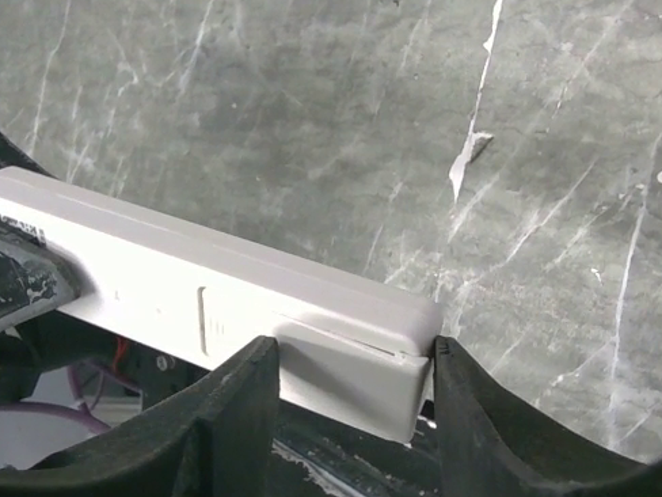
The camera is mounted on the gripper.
The z-distance from the camera to the spot at pixel [380, 239] is 29.9cm.
The spot at pixel [210, 211] has a depth from the camera of 37.4cm.
In this photo, of the spot at pixel [136, 164] and the spot at pixel [388, 135], the one closer to the camera is the spot at pixel [388, 135].
distance from the spot at pixel [282, 361] to the spot at pixel [136, 164] is roughly 30.0cm
The camera is separated from the spot at pixel [433, 107] by 27.2cm.
From the look of it, the spot at pixel [598, 351] is 23.8cm from the camera.
